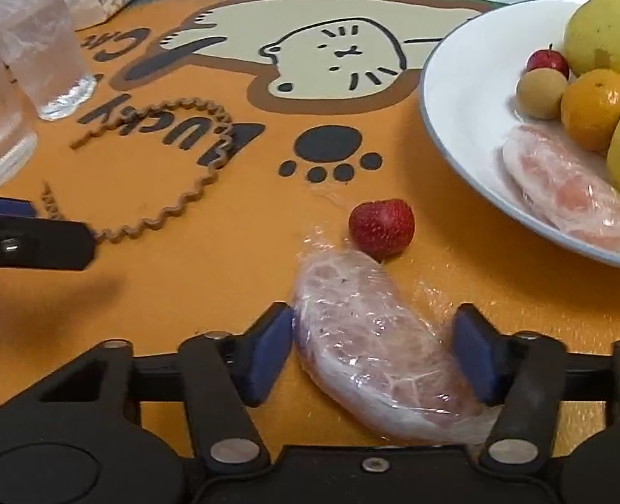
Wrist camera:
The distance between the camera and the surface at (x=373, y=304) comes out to 14 cm.
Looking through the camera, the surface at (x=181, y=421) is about 15 cm away.
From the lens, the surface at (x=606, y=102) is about 17 cm away.
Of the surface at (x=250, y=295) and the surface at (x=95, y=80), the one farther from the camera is the surface at (x=95, y=80).
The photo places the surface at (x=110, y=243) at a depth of 24 cm.
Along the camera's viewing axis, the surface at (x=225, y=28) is 39 cm out.
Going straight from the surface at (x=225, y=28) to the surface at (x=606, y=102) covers 33 cm.
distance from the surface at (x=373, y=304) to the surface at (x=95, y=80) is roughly 35 cm
